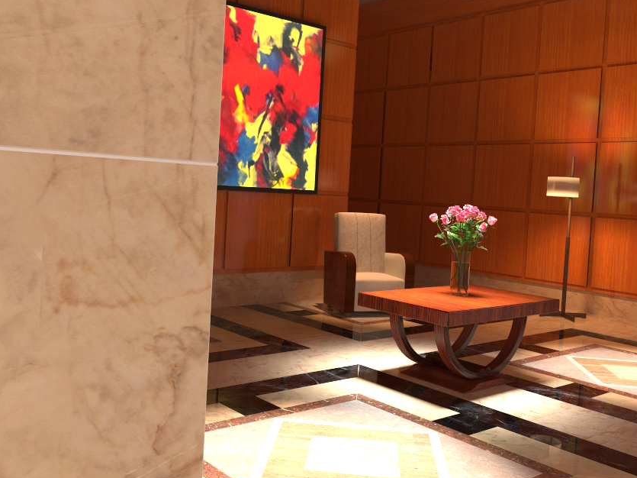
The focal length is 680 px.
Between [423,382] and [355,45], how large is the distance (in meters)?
4.26

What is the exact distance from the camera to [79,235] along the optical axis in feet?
2.37

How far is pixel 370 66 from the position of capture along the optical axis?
988 centimetres

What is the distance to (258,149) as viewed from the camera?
256 inches

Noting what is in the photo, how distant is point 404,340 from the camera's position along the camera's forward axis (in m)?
4.33

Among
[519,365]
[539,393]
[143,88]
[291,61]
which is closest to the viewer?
[143,88]

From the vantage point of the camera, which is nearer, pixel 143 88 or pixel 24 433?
pixel 24 433

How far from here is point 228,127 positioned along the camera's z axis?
626 cm

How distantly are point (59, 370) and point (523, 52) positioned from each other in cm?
807

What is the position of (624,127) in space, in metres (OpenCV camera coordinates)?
(3.18, -1.17, 7.08)

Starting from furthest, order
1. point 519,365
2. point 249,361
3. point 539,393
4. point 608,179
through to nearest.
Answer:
point 608,179 > point 519,365 > point 249,361 > point 539,393

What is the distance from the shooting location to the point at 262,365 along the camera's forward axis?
448cm

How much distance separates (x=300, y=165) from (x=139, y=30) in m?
6.14

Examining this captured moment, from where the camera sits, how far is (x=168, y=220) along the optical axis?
0.79 meters

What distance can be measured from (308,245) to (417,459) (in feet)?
13.8

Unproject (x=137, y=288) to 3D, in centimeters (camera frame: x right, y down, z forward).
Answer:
(-21, 6, 77)

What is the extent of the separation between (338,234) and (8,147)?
6.15 metres

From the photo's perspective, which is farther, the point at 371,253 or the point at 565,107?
the point at 565,107

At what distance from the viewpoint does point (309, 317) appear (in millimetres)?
6263

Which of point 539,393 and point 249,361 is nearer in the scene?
point 539,393

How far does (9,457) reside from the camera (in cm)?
70

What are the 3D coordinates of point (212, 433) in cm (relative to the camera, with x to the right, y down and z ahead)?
(-50, 91, 321)

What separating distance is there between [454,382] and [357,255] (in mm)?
2682
